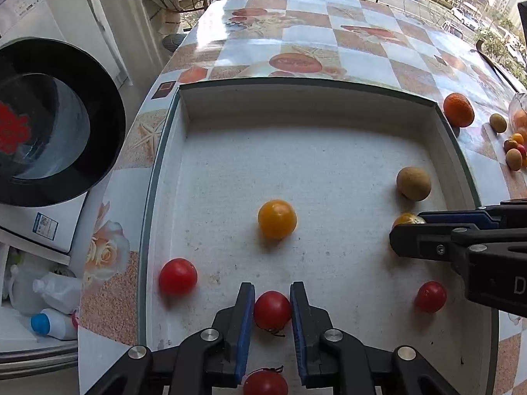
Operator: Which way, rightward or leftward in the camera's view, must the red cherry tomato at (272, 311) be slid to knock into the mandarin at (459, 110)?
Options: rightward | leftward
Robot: rightward
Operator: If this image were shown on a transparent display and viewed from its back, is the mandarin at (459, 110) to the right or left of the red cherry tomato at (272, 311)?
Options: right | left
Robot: left
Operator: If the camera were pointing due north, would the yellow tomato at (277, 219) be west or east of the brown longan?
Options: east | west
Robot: west
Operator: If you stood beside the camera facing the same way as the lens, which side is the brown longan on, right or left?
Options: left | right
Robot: right
